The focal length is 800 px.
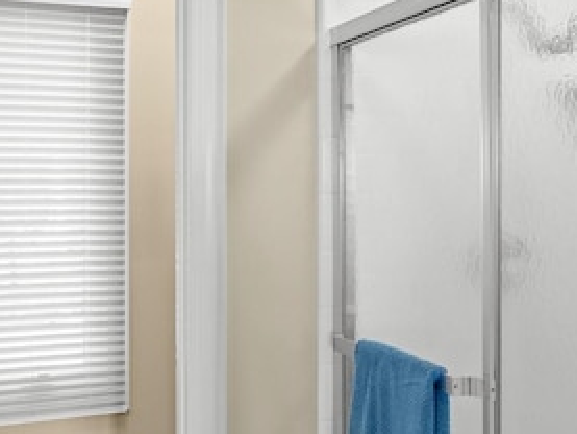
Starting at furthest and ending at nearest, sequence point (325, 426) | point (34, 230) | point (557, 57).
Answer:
point (34, 230) > point (325, 426) > point (557, 57)

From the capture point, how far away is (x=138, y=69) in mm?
3160

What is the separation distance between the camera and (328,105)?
6.68ft

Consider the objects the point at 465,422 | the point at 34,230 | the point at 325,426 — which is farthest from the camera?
the point at 34,230

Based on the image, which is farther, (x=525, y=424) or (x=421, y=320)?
(x=421, y=320)

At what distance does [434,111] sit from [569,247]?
1.50 ft

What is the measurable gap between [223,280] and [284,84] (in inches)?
20.1

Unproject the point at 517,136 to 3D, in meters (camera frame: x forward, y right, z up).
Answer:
(1.44, 0.40, 0.14)

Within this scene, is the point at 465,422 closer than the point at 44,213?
Yes

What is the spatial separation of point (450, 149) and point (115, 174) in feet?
5.92

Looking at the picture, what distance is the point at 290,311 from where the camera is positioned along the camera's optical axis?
6.67ft

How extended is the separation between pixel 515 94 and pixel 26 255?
2110 mm

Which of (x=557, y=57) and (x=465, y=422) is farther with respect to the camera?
(x=465, y=422)

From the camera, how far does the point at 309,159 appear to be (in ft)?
6.70

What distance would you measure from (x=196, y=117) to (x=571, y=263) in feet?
3.08

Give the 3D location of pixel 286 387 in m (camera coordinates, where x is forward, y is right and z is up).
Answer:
(2.03, -0.01, -0.43)

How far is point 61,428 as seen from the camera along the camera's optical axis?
122 inches

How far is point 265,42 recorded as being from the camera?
1980mm

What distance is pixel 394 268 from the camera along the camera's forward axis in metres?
1.82

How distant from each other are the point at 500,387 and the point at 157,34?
7.20 feet

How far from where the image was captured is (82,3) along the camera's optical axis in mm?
3027

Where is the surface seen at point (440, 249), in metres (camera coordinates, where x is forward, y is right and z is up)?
(1.67, 0.31, -0.07)

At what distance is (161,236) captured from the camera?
3222 millimetres
